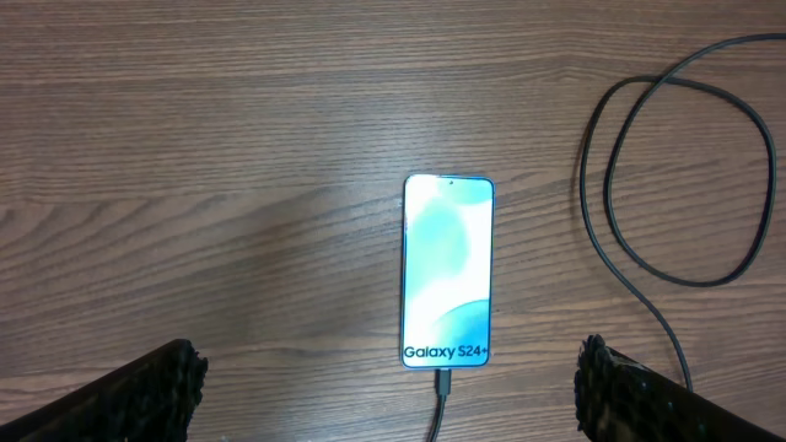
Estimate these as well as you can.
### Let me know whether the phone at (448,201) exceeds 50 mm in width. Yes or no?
Yes.

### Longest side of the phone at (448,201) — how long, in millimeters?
157 mm.

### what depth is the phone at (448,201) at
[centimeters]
32.9 cm.

